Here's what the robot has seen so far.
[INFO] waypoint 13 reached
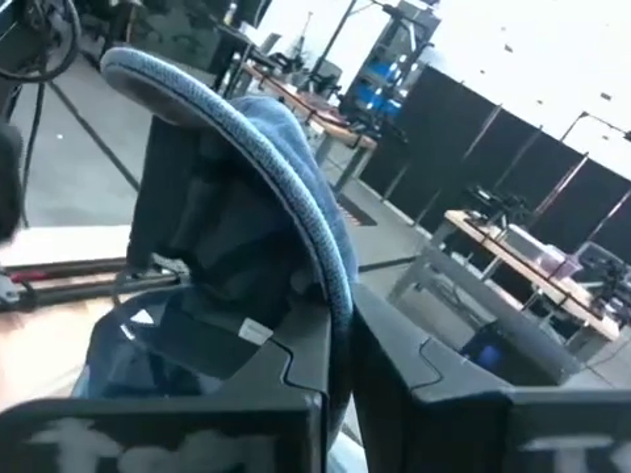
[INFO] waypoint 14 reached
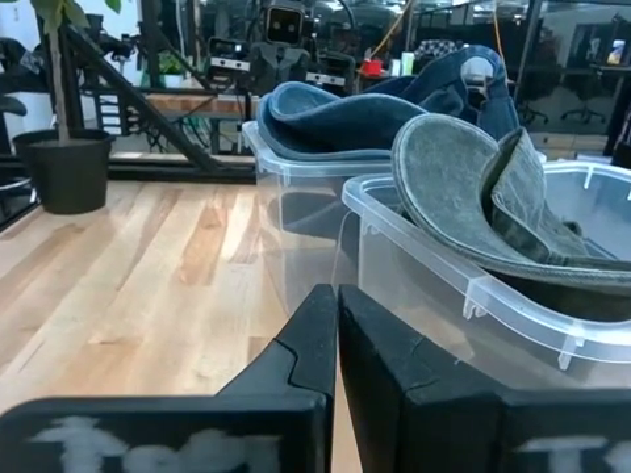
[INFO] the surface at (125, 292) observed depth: 0.41 metres
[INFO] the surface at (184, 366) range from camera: 0.32 metres
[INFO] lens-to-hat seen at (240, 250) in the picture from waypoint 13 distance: 0.13 metres
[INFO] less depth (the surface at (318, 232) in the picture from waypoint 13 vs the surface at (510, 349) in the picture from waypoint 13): the surface at (318, 232) in the picture from waypoint 13
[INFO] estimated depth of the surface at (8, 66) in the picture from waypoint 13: 0.45 metres
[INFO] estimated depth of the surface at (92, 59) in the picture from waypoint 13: 4.14 metres
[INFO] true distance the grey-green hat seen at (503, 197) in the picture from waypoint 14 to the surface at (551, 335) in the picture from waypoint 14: 0.12 metres
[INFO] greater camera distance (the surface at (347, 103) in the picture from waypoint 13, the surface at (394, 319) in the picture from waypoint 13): the surface at (347, 103) in the picture from waypoint 13
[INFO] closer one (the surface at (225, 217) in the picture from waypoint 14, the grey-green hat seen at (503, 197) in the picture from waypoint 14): the grey-green hat seen at (503, 197) in the picture from waypoint 14
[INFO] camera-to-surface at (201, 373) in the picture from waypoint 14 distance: 0.32 metres
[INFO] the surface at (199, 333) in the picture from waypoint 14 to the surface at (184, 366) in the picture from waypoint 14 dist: 0.04 metres
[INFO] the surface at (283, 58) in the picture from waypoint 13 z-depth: 4.09 metres
